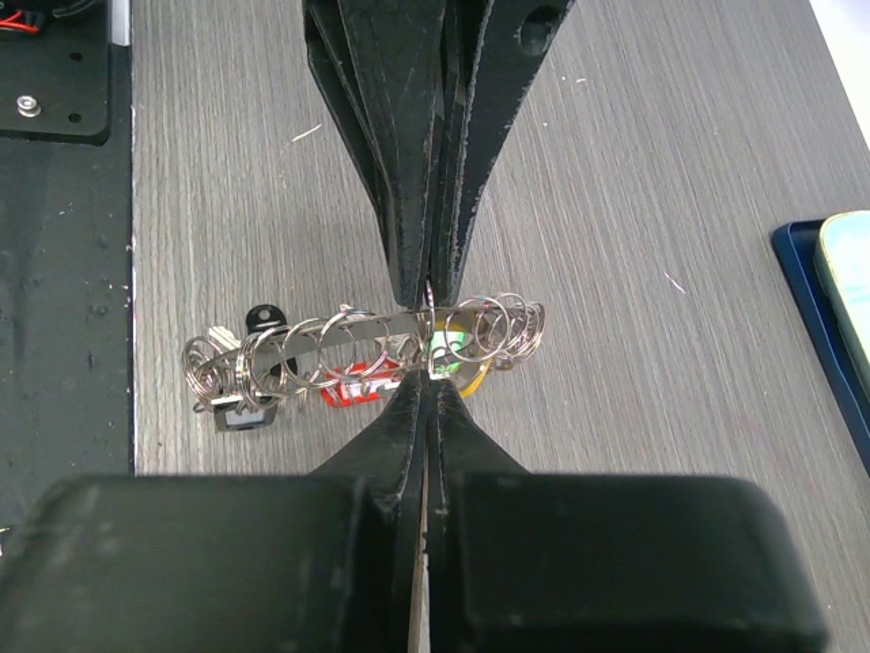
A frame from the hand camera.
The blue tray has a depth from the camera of 45.7 centimeters.
